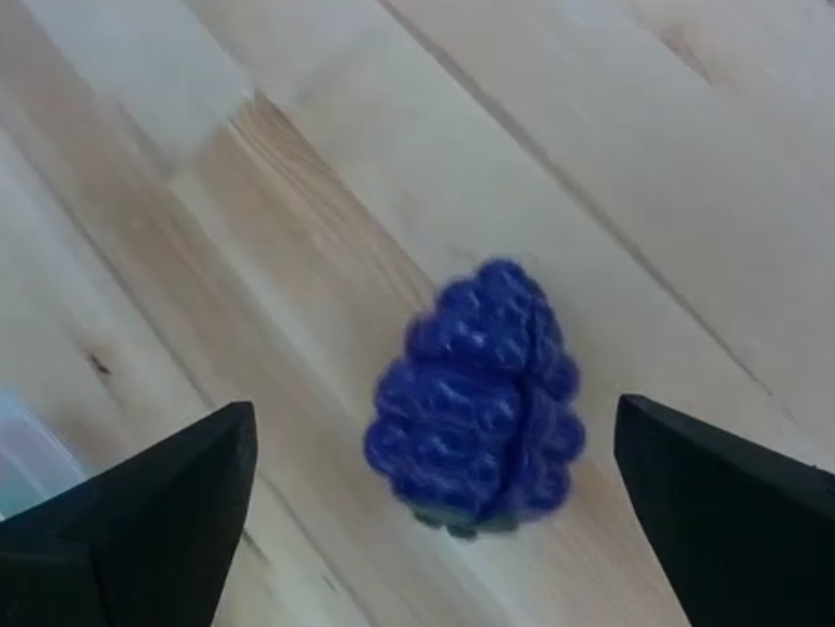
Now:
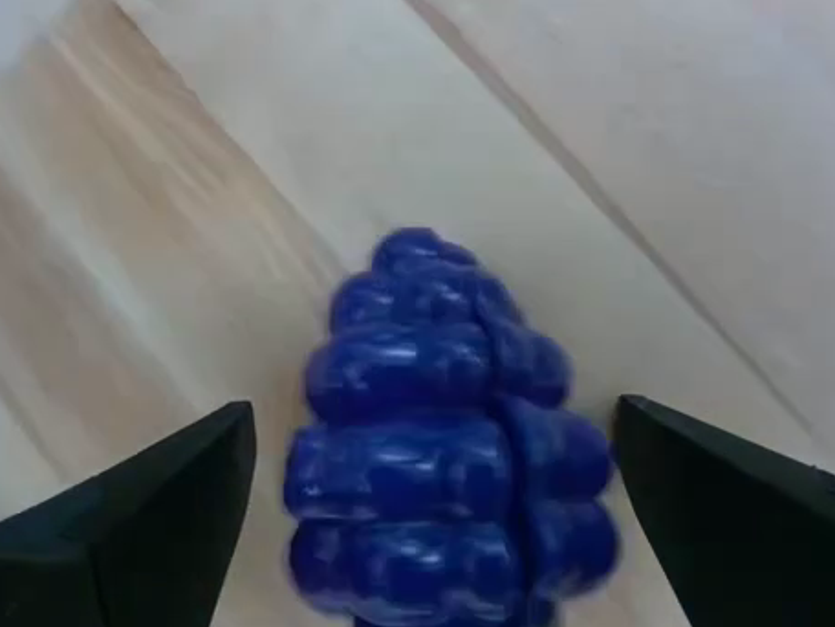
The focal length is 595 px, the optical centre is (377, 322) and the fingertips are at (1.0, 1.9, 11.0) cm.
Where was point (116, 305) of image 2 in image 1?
[269, 312]
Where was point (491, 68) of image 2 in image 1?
[538, 146]
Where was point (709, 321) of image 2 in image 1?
[698, 321]
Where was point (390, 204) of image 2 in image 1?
[463, 235]
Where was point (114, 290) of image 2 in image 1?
[268, 302]
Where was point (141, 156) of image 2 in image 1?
[290, 209]
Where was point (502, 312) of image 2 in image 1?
[546, 332]
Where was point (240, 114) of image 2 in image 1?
[361, 179]
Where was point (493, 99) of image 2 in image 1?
[539, 167]
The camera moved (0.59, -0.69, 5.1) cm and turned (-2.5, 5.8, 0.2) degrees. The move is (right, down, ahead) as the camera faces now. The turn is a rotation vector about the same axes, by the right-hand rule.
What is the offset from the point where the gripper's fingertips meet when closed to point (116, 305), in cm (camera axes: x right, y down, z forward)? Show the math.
Same point in image 1: (269, 312)
Lens distortion: small
With the camera's turn undone = (269, 312) rotated by (2.5, -5.8, -0.2) degrees = (205, 286)
Disparity in x = 205 - 116 = 89 px
Pixels from centre = 205 - 377 = -172 px
Depth = (focal length × move right - pixels from centre × move ahead) / disparity = (595 × 0.59 - (-172) × 5.1) / 89 = (351.05 - (-877.2)) / 89 = 1228.25 / 89 = 13.8 cm
Right of the camera = (x - centre x) × depth / focal length = (116 - 377) × 13.8 / 595 = -6.1 cm
Down from the camera = (y - centre y) × depth / focal length = (305 - 322) × 13.8 / 595 = -0.4 cm
Offset = (right, down, depth) - fingertips = (-6.1, -0.4, 13.8) - (1.0, 1.9, 11.0) = (-7.1, -2.3, 2.8) cm
Would the fingertips close on that exact spot? no
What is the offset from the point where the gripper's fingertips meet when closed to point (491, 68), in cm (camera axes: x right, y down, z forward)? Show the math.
Same point in image 1: (538, 146)
Lens distortion: small
With the camera's turn undone = (538, 146) rotated by (2.5, -5.8, -0.2) degrees = (476, 121)
Disparity in y = 121 - 68 = 53 px
Pixels from centre = 121 - 322 = -201 px
Depth = (focal length × move down - pixels from centre × move ahead) / disparity = (595 × (-0.69) - (-201) × 5.1) / 53 = (-410.55 - (-1025.1)) / 53 = 614.55 / 53 = 11.6 cm
Right of the camera = (x - centre x) × depth / focal length = (491 - 377) × 11.6 / 595 = 2.2 cm
Down from the camera = (y - centre y) × depth / focal length = (68 - 322) × 11.6 / 595 = -5.0 cm
Offset = (right, down, depth) - fingertips = (2.2, -5.0, 11.6) - (1.0, 1.9, 11.0) = (1.2, -6.9, 0.6) cm
Would the fingertips close on that exact spot? no
